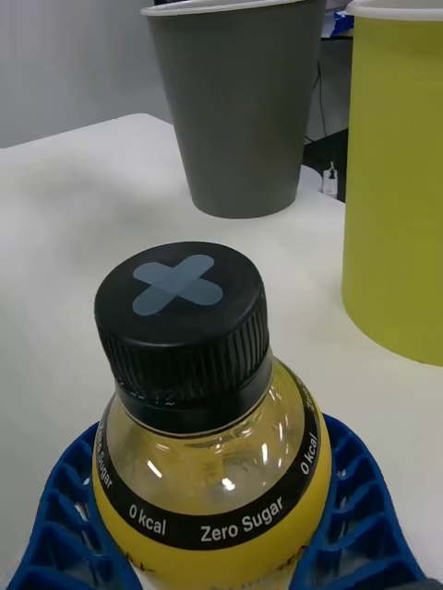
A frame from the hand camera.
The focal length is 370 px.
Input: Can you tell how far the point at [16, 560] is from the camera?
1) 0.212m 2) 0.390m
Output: 1)
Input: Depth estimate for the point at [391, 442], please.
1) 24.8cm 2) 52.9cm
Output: 1)
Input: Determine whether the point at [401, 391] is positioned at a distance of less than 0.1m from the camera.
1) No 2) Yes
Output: 1)
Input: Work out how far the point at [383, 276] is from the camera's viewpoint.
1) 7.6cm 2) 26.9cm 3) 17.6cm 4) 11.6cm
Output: 2)
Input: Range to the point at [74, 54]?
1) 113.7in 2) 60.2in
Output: 2)
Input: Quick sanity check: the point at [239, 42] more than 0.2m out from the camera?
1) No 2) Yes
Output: 2)
